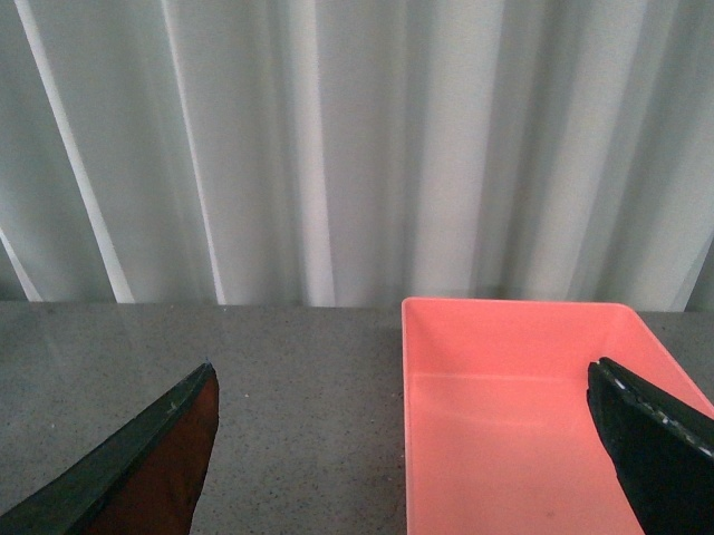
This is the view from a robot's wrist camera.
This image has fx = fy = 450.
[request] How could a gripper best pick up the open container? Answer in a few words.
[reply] Pinch its rim and lift gently.
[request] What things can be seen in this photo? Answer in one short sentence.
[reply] An empty coral-pink bin sits on a speckled dark grey surface in front of a pale grey curtain, with two dark gripper fingers at the edges.
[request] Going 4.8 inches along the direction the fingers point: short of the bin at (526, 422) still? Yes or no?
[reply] yes
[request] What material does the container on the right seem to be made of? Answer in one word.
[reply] Plastic
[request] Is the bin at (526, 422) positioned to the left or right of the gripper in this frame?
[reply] It's right for the bin at (526, 422).
